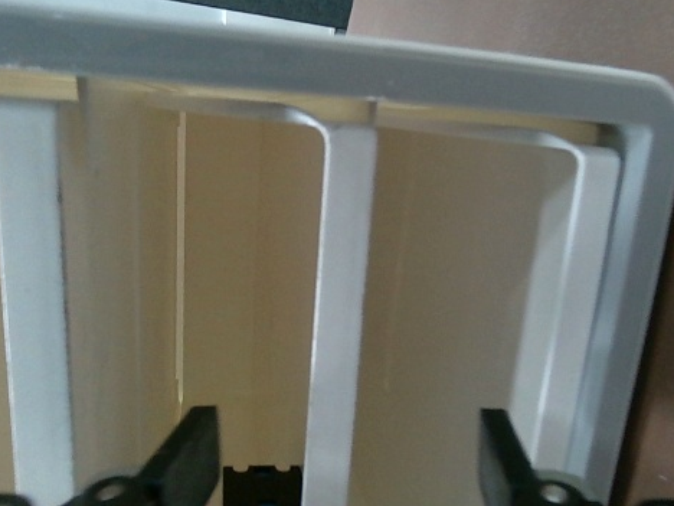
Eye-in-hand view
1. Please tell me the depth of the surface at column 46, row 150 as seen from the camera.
Around 115mm.
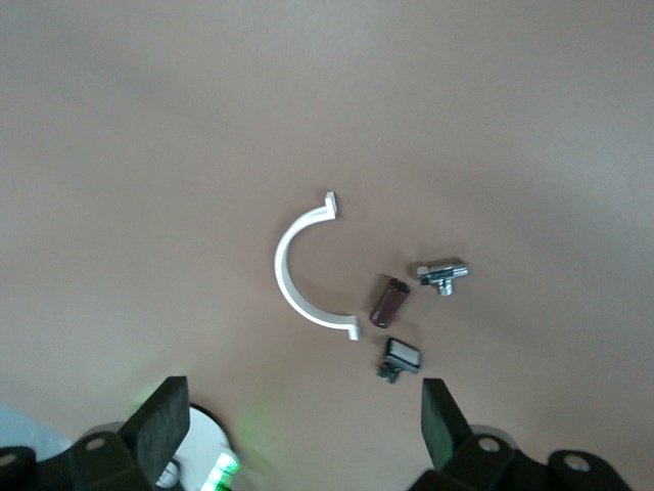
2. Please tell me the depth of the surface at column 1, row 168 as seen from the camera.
Around 555mm.
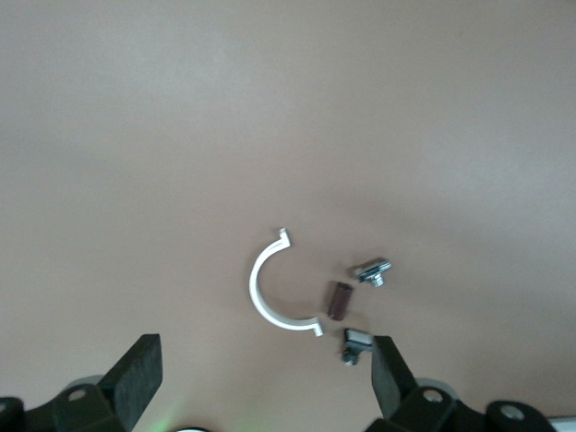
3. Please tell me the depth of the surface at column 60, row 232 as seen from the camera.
Around 619mm.
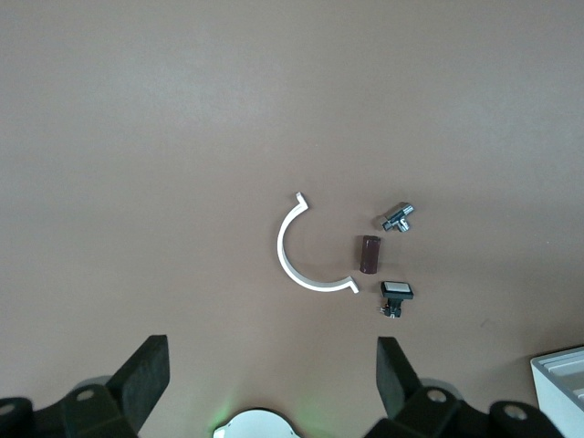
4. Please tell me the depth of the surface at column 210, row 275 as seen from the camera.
Around 645mm.
